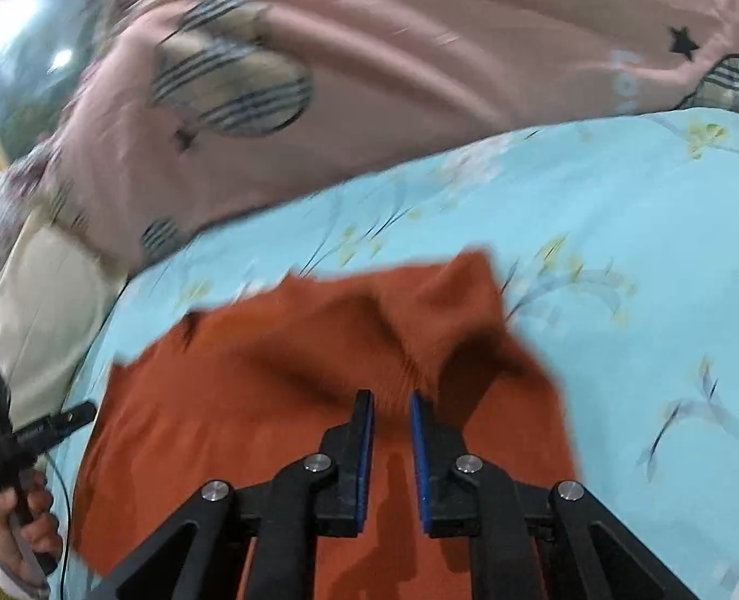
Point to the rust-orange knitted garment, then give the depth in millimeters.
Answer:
(306,407), 186 millimeters

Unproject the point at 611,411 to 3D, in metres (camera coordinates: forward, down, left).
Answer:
(0.118, 0.050, -0.110)

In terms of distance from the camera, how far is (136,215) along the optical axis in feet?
1.42

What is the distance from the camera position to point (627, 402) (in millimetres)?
115

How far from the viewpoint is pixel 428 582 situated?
0.10 meters

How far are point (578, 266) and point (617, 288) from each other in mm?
28

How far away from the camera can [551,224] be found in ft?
0.64

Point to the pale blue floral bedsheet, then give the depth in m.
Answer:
[664,239], 0.143 m

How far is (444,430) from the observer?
93mm

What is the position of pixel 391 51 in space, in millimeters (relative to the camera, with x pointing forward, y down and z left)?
(241, -224, -16)

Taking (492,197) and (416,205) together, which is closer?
(492,197)

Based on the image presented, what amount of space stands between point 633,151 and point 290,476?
0.31 metres

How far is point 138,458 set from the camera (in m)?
0.23

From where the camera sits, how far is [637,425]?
0.349 feet

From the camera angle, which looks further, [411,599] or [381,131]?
[381,131]

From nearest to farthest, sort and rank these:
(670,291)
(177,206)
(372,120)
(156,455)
(670,291)
(156,455)
(372,120)
(177,206)

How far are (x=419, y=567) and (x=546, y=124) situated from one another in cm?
34.8

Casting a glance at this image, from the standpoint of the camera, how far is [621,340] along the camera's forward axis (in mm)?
132

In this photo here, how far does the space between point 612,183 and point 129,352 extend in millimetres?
574
